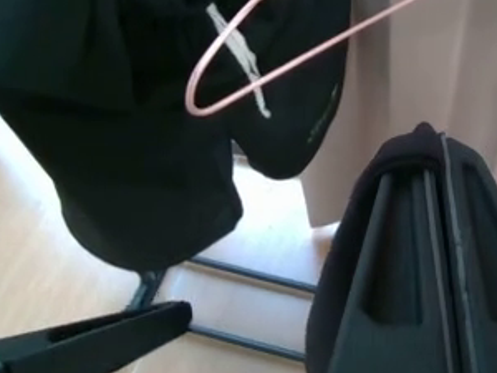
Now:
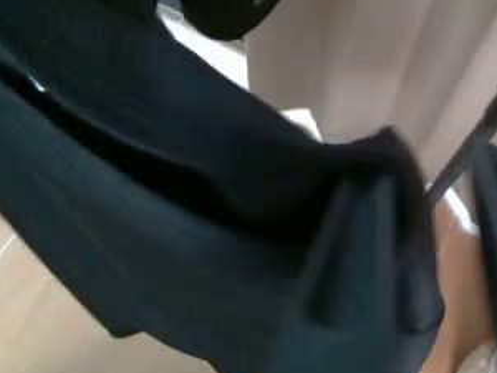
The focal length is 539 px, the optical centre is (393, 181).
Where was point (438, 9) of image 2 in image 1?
[463, 102]
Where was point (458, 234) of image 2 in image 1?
out of view
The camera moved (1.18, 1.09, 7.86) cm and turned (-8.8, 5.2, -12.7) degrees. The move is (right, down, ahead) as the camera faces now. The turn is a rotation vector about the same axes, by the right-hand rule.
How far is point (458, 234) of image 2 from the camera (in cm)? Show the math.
Match in image 1: out of view, so can't triangulate
Estimated depth ≈ 133.9 cm
